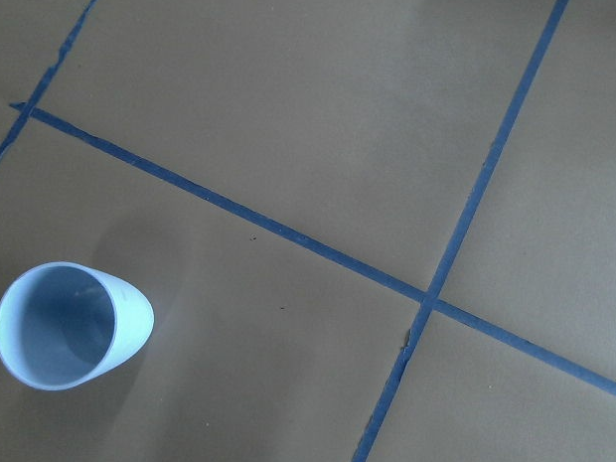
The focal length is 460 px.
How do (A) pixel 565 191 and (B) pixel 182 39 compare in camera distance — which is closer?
(A) pixel 565 191

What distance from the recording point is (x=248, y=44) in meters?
0.431

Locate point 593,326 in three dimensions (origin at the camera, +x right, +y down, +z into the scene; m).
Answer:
(0.240, 0.080, 0.386)

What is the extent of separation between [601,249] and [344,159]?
23.6cm

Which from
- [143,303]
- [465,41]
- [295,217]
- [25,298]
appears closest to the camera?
[25,298]

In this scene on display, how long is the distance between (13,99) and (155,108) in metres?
0.133

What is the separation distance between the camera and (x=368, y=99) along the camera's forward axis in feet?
1.381

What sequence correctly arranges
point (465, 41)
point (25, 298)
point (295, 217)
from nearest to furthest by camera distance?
point (25, 298), point (295, 217), point (465, 41)

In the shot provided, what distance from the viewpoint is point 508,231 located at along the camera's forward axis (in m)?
0.400

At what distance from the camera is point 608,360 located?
15.03 inches

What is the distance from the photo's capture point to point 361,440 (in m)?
0.372

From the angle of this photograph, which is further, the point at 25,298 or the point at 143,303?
the point at 143,303

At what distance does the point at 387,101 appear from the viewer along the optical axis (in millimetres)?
420

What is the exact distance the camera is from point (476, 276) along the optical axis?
394mm

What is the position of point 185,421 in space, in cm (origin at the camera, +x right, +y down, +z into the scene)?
(-10.0, 15.6, 37.5)

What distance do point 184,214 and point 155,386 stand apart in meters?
0.147

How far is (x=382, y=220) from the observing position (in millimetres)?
402

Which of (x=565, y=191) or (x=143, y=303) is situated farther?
(x=565, y=191)

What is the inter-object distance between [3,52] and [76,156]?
13.0 cm

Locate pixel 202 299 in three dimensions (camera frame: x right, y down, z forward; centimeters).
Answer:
(-9.0, 5.8, 39.1)

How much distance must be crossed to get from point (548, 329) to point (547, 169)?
5.50 inches

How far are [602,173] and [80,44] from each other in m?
0.493

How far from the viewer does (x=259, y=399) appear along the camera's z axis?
378 millimetres
